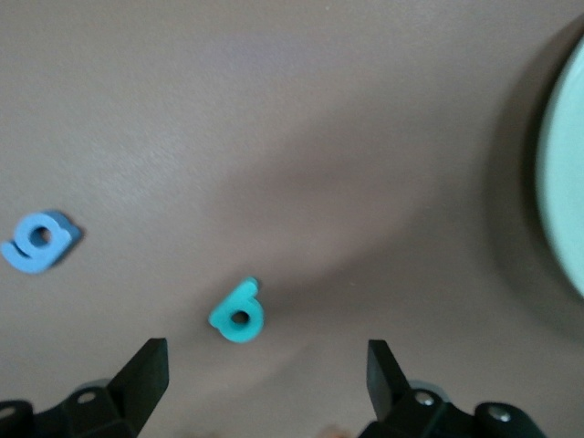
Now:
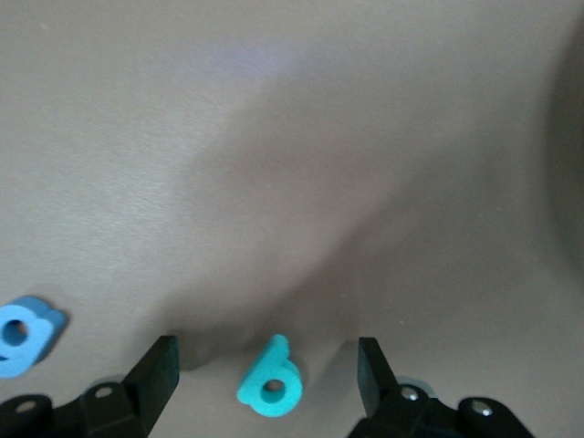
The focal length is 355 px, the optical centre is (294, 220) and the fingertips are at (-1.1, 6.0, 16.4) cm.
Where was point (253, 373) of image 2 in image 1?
[224, 303]
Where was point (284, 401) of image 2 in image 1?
[247, 330]
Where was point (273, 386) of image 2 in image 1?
[240, 316]
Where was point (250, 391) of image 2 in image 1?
[220, 317]
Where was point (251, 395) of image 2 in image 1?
[220, 321]
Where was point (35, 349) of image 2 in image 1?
[53, 253]
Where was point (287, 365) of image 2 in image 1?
[254, 302]
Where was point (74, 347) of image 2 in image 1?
[85, 259]
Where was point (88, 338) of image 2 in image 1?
[98, 253]
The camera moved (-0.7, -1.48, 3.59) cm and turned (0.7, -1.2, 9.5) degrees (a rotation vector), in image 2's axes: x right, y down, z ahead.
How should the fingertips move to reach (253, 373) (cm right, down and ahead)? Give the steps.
Match in image 1: (224, 303)
Lens distortion: small
With the camera's turn undone = (224, 303) rotated by (-0.7, 1.2, -9.5) degrees = (246, 317)
Disparity in y = 317 - 373 = -56 px
Pixels from centre = 317 - 220 = 97 px
Depth = (focal length × move down - pixels from centre × move ahead) / disparity = (355 × (-1.48) - 97 × 3.59) / (-56) = (-525.4 - 348.23) / (-56) = -873.63 / (-56) = 15.6 cm
Right of the camera = (x - centre x) × depth / focal length = (253 - 294) × 15.6 / 355 = -1.8 cm
Down from the camera = (y - centre y) × depth / focal length = (373 - 220) × 15.6 / 355 = 6.7 cm
From the fingertips = (right, down, depth) - fingertips = (-1.8, 6.7, 15.6) - (-1.1, 6.0, 16.4) = (-0.7, 0.7, -0.8) cm
Between the fingers? yes
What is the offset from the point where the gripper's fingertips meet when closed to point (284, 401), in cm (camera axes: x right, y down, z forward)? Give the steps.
Match in image 1: (247, 330)
Lens distortion: small
With the camera's turn undone = (247, 330) rotated by (-0.7, 1.2, -9.5) degrees = (274, 340)
Disparity in y = 340 - 401 = -61 px
Pixels from centre = 340 - 220 = 120 px
Depth = (focal length × move down - pixels from centre × move ahead) / disparity = (355 × (-1.48) - 120 × 3.59) / (-61) = (-525.4 - 430.8) / (-61) = -956.2 / (-61) = 15.7 cm
Right of the camera = (x - centre x) × depth / focal length = (284 - 294) × 15.7 / 355 = -0.4 cm
Down from the camera = (y - centre y) × depth / focal length = (401 - 220) × 15.7 / 355 = 8.0 cm
From the fingertips = (right, down, depth) - fingertips = (-0.4, 8.0, 15.7) - (-1.1, 6.0, 16.4) = (0.7, 2.0, -0.7) cm
Between the fingers? no
